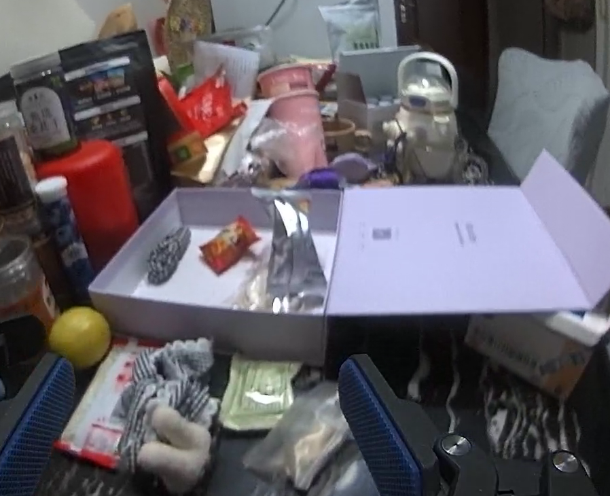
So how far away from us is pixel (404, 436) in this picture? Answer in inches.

3.5in or so.

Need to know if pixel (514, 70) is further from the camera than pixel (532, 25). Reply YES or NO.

NO

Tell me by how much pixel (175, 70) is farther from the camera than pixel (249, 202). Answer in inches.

Depth difference is 7.6in.

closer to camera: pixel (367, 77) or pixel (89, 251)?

It's pixel (89, 251).

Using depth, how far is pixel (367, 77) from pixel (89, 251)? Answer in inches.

About 22.0in, straight-line.

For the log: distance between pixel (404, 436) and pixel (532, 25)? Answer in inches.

Roughly 139.5in.

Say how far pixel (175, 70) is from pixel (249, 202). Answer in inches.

That's roughly 14.9in.

